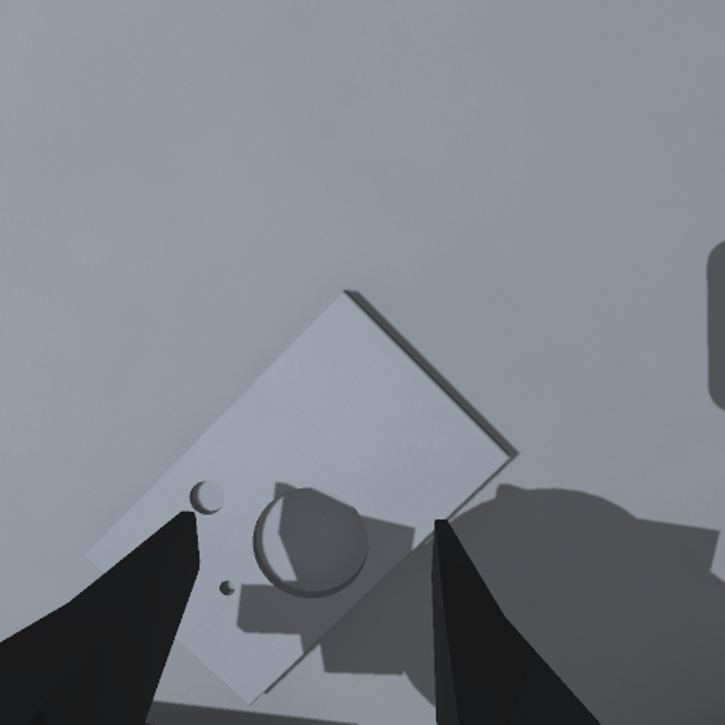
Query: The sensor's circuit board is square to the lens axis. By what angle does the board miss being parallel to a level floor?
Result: 8°
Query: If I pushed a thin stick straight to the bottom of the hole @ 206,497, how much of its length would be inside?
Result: 3 millimeters
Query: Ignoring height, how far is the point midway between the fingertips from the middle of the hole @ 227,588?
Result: 38 millimeters
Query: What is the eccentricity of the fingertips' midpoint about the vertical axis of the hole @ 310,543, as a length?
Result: 14 millimeters
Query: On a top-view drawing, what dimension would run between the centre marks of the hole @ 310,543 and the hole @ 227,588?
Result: 26 millimeters
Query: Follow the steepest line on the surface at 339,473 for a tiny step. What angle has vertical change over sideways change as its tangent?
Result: 0°
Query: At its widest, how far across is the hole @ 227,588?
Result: 4 millimeters
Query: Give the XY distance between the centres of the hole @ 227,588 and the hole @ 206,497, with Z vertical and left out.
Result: 26 millimeters
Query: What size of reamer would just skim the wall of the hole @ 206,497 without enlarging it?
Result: 9 millimeters
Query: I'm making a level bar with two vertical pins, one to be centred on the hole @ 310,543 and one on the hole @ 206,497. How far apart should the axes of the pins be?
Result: 30 millimeters
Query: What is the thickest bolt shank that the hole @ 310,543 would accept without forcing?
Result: 31 millimeters
